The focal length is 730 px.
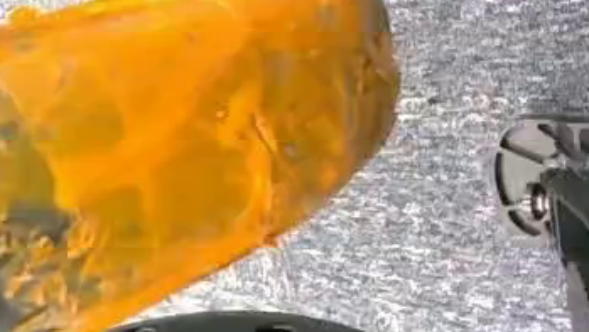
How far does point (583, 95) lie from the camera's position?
0.55 metres

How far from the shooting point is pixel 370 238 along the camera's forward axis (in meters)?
0.70

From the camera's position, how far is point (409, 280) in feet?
2.24

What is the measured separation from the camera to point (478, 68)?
590 millimetres

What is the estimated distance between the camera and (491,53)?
581mm

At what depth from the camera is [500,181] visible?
1.951 ft

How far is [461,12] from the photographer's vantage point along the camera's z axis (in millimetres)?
587

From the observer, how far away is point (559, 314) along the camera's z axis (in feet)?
1.99

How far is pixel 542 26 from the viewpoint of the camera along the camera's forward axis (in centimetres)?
55.2

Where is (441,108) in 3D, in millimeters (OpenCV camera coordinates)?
(117, -49, 620)
